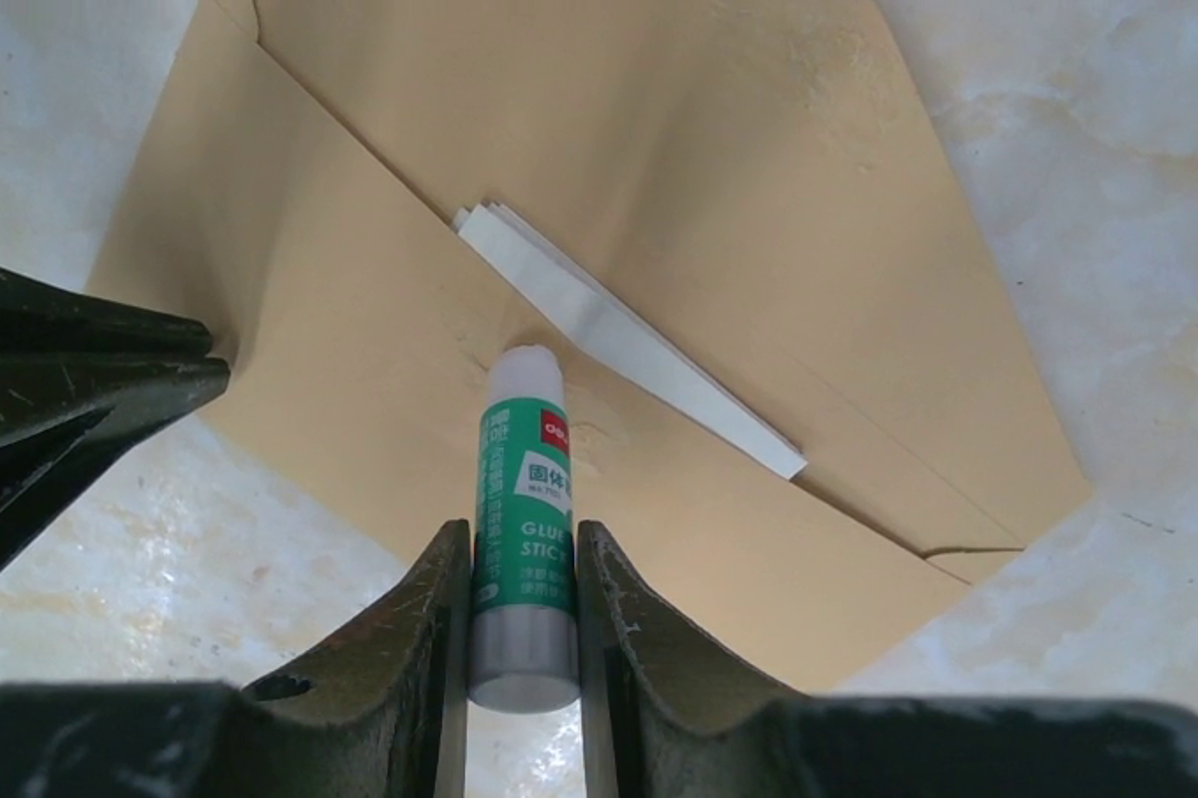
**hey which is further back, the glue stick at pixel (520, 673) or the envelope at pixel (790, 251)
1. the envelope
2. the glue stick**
1

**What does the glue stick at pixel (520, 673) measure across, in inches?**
0.7 inches

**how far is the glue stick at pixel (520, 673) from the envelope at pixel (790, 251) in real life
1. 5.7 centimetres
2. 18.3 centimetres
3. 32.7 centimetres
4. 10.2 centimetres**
4

